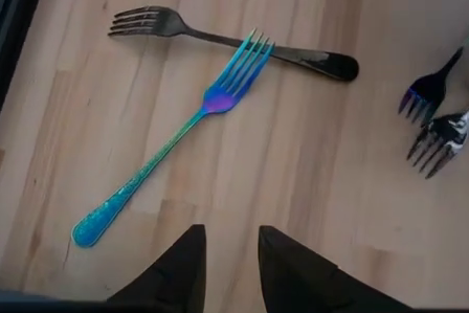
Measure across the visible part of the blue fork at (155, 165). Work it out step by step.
Physical span ≈ 21.1 cm
Endpoints: (82, 246), (268, 41)
Span in the image = √((268 − 82)² + (246 − 41)²) = 277 px
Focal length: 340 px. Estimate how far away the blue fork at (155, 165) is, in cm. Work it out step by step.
Depth = focal length × physical span / span in the image = 340 × 21.1 / 277 = 25.9 cm
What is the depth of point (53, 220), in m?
0.259
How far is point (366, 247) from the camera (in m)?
0.229
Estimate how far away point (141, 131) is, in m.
0.265
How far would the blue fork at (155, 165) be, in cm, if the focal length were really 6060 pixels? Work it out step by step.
Depth = focal length × physical span / span in the image = 6060 × 21.1 / 277 = 461.6 cm
